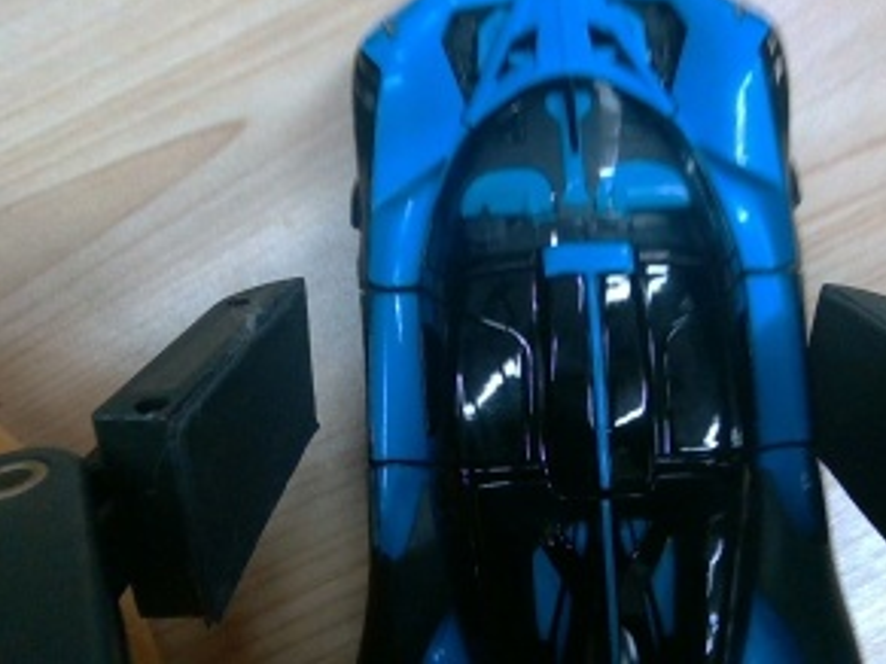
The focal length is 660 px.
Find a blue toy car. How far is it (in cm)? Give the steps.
Pixel: (601, 534)
Opposite edges: (362, 308), (797, 299)
Size in the image = √((797 - 362)² + (308 - 299)²) = 435 px
Physical size ≈ 5.6 cm
Depth = focal length × physical size / size in the image = 660 × 5.6 / 435 = 8.5 cm
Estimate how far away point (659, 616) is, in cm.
7.7
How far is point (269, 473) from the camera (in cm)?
8.3
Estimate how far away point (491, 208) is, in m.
0.087
